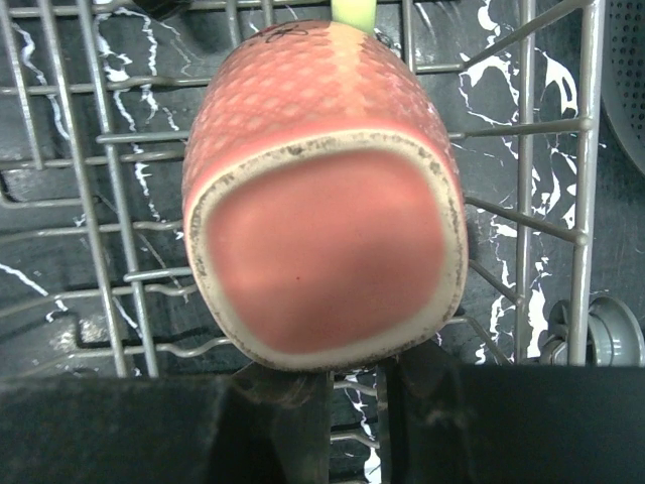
In terms of depth, which comes first from the camera: the spot at (7,301) or the spot at (219,262)?
the spot at (219,262)
For the spot at (146,348) and the spot at (202,324), whose distance to the camera is larger?
the spot at (202,324)
Estimate the distance between the camera and the spot at (388,279). No need to be exact.
approx. 3 inches
Any idea how far the spot at (219,262) is from the spot at (388,279)? No need to be exact.
approx. 1 inch
